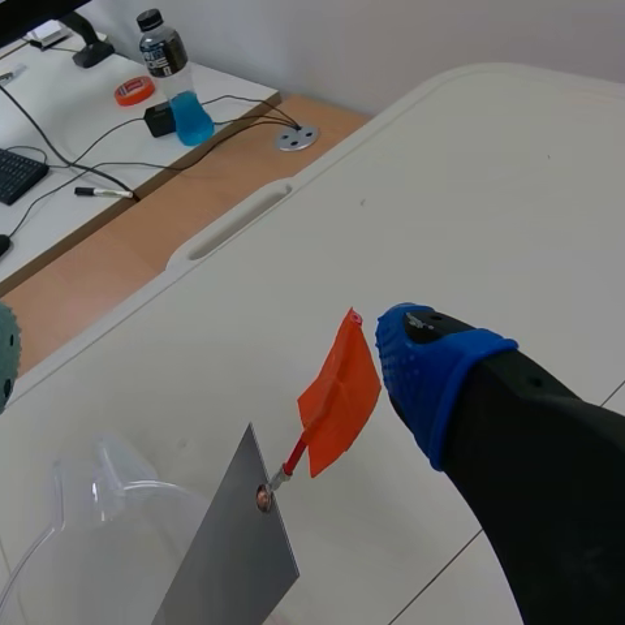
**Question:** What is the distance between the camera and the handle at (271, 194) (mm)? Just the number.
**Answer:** 425

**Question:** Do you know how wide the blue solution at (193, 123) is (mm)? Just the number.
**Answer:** 58

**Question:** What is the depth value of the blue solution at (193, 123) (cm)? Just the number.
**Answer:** 90.1

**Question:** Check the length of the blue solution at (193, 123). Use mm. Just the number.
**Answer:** 89

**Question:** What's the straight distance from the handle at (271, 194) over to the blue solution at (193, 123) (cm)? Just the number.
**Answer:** 54.3

